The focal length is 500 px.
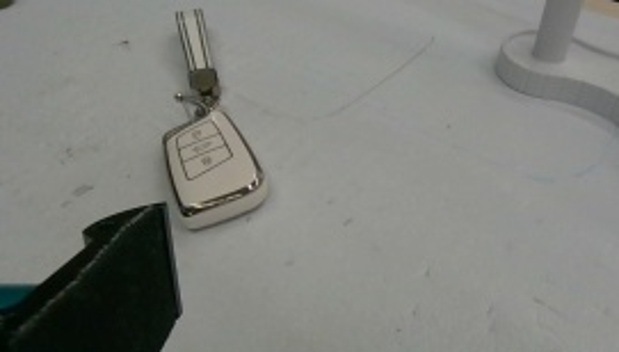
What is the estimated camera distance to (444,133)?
0.263 m

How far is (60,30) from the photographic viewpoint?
1.221ft

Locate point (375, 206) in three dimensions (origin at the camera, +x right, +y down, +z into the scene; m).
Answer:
(0.031, 0.014, 0.226)

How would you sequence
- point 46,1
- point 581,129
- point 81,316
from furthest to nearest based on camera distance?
point 46,1, point 581,129, point 81,316

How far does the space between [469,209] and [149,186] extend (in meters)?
0.151

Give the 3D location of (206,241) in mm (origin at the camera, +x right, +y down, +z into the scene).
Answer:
(-43, 28, 217)

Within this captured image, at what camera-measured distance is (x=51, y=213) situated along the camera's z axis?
236mm

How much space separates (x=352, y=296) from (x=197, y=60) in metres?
0.182

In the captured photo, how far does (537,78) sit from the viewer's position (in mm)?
278

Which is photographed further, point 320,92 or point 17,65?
point 17,65

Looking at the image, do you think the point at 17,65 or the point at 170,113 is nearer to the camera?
the point at 170,113

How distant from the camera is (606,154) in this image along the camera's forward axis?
0.243 metres

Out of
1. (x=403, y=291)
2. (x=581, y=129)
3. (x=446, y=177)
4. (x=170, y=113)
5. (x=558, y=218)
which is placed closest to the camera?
(x=403, y=291)

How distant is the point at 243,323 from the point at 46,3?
1.113 feet

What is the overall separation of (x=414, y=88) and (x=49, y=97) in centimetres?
21.5

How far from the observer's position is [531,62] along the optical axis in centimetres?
28.5

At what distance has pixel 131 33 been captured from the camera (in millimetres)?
364

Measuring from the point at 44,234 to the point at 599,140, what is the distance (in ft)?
0.898

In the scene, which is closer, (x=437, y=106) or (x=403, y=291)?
(x=403, y=291)

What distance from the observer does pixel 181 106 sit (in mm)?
294

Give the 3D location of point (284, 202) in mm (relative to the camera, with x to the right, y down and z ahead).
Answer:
(-11, 12, 232)

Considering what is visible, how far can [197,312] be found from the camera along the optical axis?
0.628 ft

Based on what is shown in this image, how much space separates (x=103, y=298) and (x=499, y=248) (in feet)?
0.562
